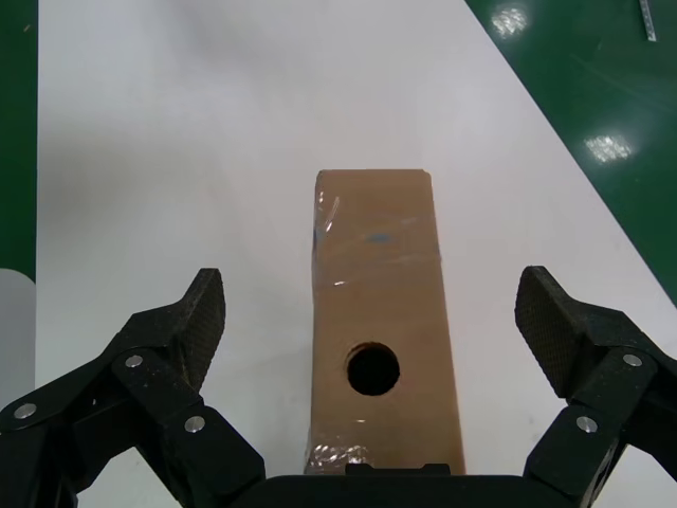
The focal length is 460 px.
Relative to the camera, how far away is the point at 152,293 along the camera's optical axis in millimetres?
394

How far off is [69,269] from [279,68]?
298mm

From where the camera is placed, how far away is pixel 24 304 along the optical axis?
40.5cm

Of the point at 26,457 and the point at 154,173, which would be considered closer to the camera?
the point at 26,457

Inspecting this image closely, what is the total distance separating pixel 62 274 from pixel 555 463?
43.1 centimetres

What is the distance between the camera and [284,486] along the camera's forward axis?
0.221 ft

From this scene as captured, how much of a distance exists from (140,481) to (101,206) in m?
0.247

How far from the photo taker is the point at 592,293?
38.6cm

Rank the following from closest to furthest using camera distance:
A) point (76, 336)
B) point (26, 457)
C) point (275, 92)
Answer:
point (26, 457)
point (76, 336)
point (275, 92)

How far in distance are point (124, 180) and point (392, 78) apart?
0.296 meters

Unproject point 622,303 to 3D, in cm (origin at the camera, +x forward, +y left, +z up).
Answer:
(38.2, -23.9, -4.1)

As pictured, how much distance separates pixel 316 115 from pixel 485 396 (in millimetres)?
314

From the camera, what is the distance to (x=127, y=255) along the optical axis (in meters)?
0.411

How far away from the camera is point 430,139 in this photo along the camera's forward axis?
1.516ft

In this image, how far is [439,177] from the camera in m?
0.442

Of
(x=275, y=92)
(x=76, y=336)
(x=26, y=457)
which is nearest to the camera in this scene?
(x=26, y=457)

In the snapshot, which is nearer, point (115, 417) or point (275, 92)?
point (115, 417)

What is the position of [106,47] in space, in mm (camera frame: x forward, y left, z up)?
(534, 268, 239)

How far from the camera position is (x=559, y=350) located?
119mm

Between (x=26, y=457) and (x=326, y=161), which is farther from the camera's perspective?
(x=326, y=161)

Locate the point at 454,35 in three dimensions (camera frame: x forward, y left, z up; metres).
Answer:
(0.530, -0.134, 0.252)

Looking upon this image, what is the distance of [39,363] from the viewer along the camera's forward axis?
14.41 inches
